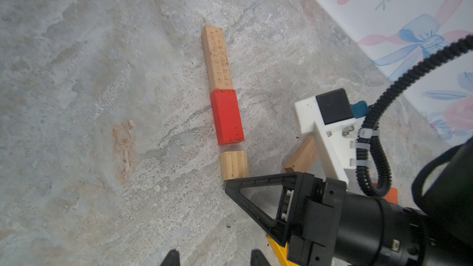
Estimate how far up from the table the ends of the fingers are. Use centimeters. 10.0cm.
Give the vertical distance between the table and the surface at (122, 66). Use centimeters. 0.0cm.
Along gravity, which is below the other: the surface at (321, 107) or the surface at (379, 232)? The surface at (321, 107).
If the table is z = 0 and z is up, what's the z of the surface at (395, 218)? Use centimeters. 11.7cm.
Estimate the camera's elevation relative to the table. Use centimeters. 19.3cm.
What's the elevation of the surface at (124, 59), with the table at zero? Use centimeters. 0.0cm.
